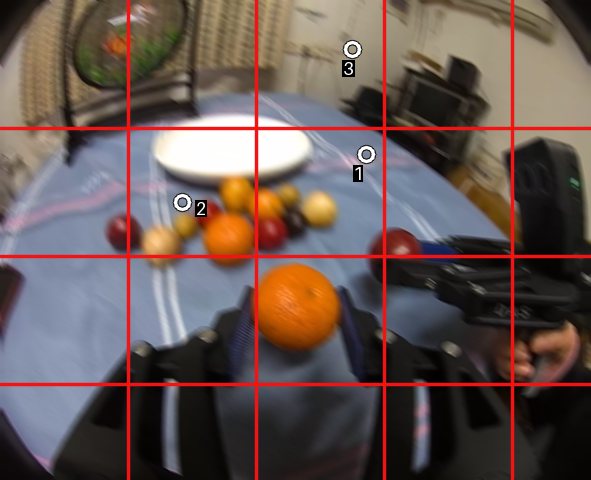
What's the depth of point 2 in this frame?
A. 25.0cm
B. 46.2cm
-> A
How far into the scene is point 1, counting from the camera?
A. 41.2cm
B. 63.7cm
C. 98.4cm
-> A
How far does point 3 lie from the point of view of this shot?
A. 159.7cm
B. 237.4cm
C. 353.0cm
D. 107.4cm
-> D
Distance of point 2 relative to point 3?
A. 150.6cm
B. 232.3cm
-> A
